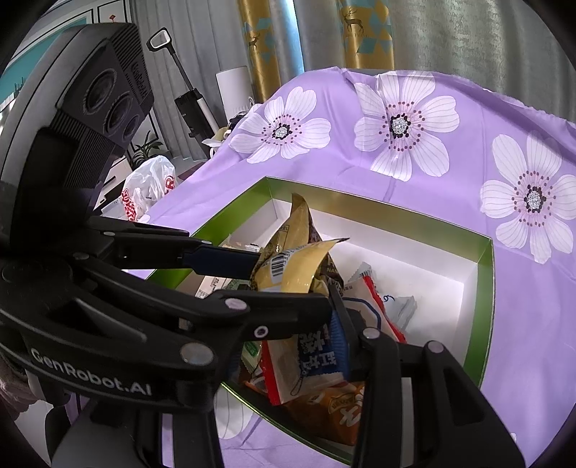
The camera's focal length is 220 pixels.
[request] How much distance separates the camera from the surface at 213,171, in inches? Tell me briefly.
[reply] From the lens, the surface at 213,171 is about 17.9in away.
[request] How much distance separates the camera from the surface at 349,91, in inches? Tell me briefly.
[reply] From the lens, the surface at 349,91 is about 14.8in away.
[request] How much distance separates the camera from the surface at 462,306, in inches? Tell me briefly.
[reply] From the lens, the surface at 462,306 is about 6.4in away.
